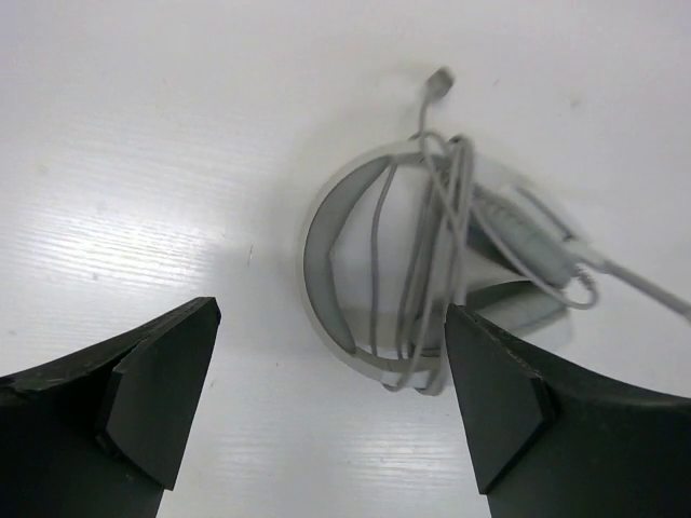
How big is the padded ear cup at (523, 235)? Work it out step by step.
Actual size ≈ 8.7 cm
Opposite edges: (476, 187), (569, 281)
Size in pixels = √((569 - 476)² + (281 - 187)²) = 132 px
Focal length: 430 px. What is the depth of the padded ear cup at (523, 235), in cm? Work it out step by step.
Depth = focal length · actual size / size in pixels = 430 · 8.7 / 132 = 28.3 cm
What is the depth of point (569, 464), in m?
0.066
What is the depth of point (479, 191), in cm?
28.3
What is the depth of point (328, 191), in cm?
32.0
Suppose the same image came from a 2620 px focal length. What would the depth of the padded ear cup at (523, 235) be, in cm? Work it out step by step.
Depth = focal length · actual size / size in pixels = 2620 · 8.7 / 132 = 172.7 cm
